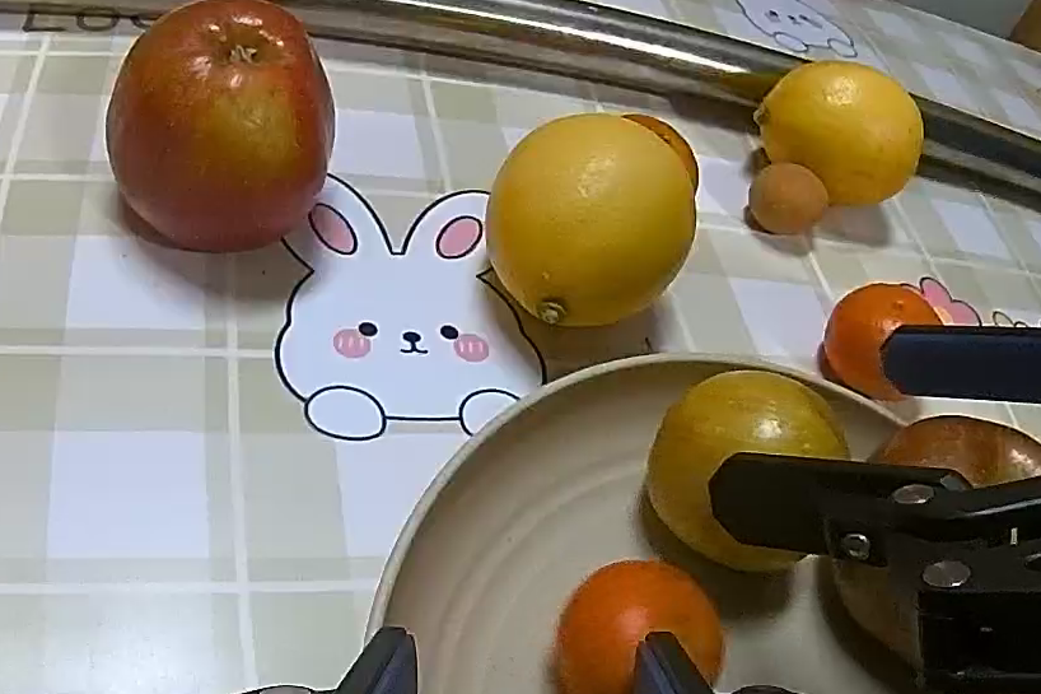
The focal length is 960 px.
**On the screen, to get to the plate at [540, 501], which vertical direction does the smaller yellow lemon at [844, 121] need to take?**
down

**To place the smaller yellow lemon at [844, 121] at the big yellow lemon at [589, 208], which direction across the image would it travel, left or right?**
left

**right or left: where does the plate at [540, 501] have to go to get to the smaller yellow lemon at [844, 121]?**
right

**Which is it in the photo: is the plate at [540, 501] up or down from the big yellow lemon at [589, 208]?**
down

